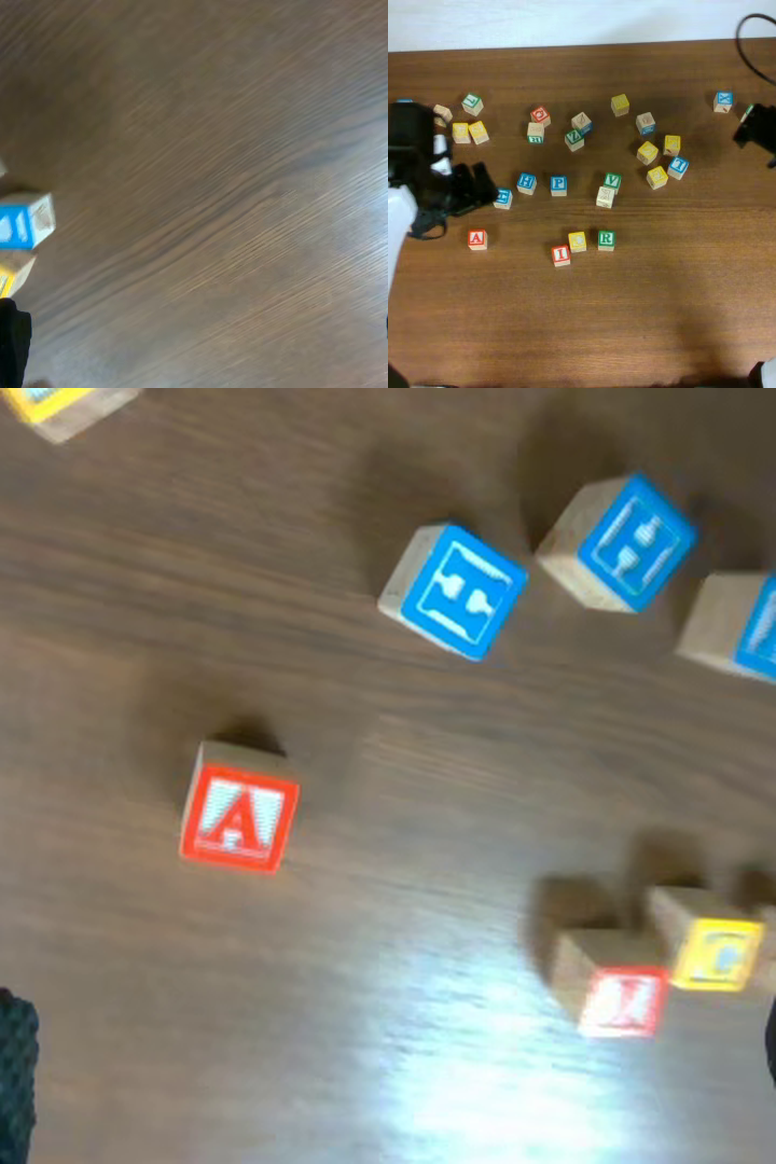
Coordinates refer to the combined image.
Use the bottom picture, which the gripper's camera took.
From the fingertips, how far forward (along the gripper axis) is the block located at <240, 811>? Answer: 11 cm.
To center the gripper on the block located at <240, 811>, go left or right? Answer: Left.
